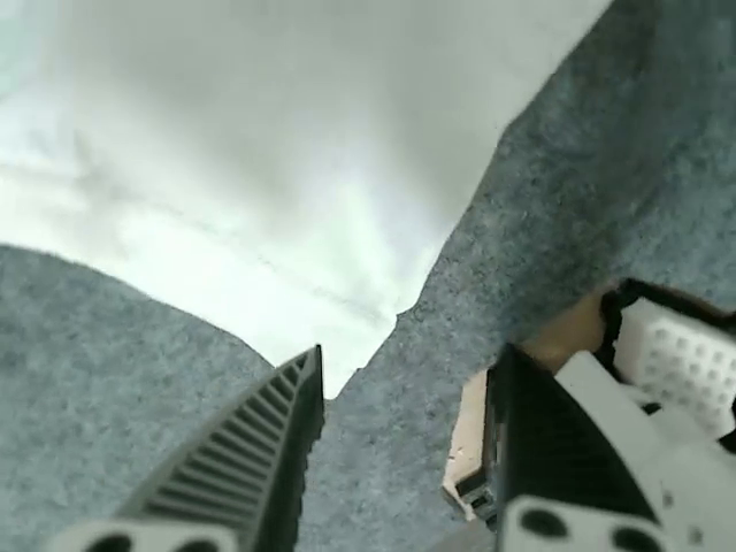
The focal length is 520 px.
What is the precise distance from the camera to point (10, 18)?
0.409 feet

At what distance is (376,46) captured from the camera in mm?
142

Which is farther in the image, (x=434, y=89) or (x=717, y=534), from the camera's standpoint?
(x=434, y=89)

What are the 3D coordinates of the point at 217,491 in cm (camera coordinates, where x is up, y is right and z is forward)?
(-3.3, -2.3, 8.2)

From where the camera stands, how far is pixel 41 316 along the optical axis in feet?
0.532

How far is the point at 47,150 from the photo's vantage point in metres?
0.140

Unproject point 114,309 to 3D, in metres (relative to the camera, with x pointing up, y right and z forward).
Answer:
(-0.010, -0.080, 0.165)

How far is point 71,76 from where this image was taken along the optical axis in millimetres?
133

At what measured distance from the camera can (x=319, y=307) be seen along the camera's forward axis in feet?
0.582

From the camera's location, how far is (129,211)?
0.496 feet

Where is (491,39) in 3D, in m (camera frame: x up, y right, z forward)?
(0.067, 0.035, 0.147)

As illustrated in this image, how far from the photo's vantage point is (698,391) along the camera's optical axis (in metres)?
0.213

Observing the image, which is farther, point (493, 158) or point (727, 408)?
point (727, 408)

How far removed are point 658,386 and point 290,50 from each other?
7.23 inches

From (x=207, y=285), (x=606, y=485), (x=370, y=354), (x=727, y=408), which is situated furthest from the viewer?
(x=727, y=408)

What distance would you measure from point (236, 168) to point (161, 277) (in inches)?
1.69

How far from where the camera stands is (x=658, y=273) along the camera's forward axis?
201mm

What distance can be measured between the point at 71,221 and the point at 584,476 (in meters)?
0.145

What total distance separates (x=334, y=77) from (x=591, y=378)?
0.130m

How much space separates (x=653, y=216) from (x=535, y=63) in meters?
0.077

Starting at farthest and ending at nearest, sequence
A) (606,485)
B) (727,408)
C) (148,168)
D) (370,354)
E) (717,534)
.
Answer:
(727,408) > (370,354) > (148,168) > (717,534) > (606,485)

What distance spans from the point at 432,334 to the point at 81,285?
117mm

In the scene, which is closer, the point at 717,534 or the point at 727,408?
the point at 717,534
